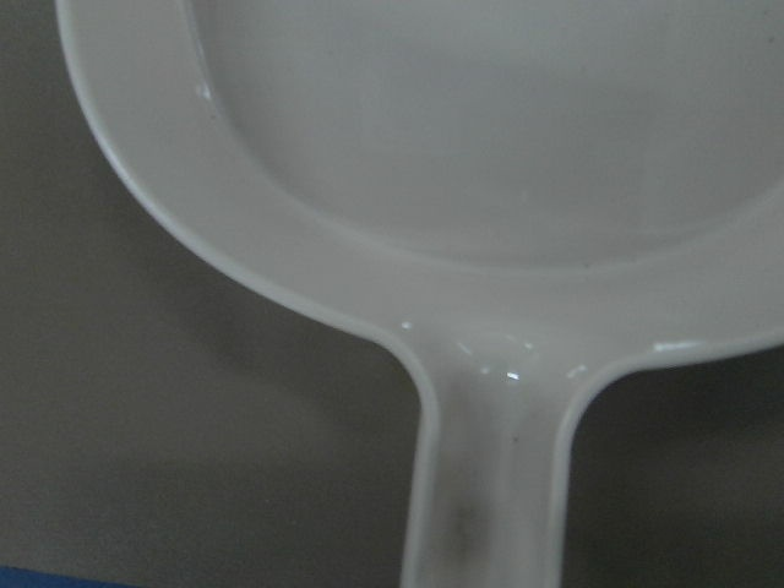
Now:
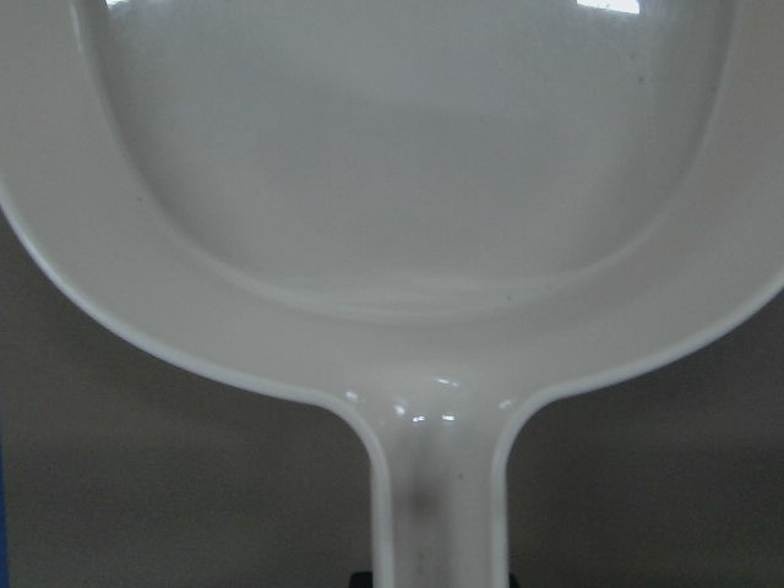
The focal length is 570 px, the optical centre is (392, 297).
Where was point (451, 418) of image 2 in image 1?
moved
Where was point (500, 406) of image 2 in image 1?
moved
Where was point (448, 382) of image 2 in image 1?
moved
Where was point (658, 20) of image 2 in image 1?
out of view
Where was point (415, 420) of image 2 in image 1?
moved
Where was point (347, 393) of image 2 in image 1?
moved
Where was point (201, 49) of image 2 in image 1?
out of view
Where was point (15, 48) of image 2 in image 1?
out of view
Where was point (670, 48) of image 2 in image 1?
out of view
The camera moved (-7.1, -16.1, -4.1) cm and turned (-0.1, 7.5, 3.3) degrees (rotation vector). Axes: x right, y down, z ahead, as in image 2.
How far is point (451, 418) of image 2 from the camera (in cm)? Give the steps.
Match in image 1: it moved, so can't triangulate
Estimated depth: about 13.7 cm
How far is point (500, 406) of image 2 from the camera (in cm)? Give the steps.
Match in image 1: it moved, so can't triangulate
Estimated depth: about 13.5 cm
